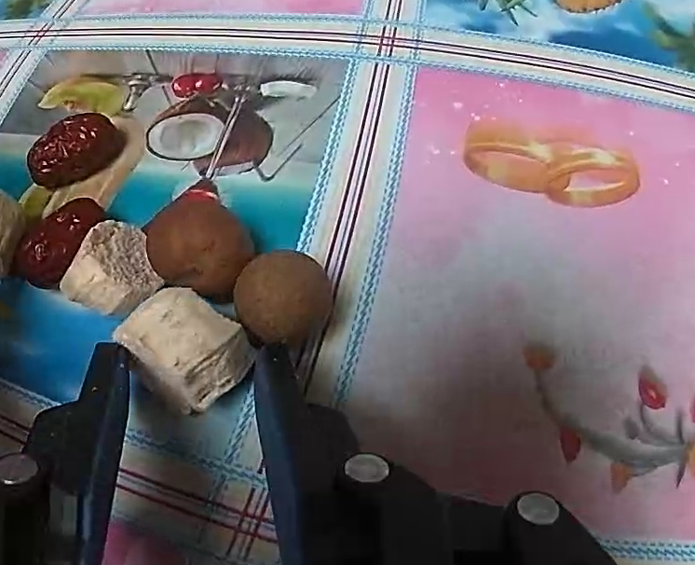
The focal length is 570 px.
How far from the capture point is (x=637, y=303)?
0.451 feet

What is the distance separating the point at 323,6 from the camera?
0.195 meters

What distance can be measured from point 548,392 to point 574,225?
0.153 ft

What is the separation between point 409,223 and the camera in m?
0.151

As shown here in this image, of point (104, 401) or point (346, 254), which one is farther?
point (346, 254)

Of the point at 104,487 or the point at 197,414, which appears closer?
the point at 104,487

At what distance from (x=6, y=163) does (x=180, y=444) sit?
4.77 inches

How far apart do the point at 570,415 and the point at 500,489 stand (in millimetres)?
24

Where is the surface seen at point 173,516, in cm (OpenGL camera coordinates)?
(-3.6, -5.4, -11.8)

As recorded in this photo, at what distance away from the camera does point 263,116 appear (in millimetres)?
170

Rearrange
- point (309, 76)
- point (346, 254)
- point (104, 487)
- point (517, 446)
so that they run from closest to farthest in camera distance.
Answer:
point (104, 487), point (517, 446), point (346, 254), point (309, 76)

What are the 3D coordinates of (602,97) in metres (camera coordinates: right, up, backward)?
(0.087, 0.055, -0.168)

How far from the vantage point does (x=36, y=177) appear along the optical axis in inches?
6.17

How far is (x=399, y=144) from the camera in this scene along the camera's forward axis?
16.3cm

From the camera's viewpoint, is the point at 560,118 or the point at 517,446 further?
the point at 560,118

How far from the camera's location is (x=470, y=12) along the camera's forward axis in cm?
18.9

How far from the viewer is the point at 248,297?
0.124 metres

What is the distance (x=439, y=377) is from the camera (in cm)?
13.3

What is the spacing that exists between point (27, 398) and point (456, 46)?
17.1 cm

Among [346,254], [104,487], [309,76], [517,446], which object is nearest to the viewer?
[104,487]

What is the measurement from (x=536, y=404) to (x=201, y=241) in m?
0.087

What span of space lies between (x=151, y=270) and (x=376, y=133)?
0.076 metres

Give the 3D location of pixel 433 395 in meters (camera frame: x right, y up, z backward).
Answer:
(0.021, -0.026, -0.131)
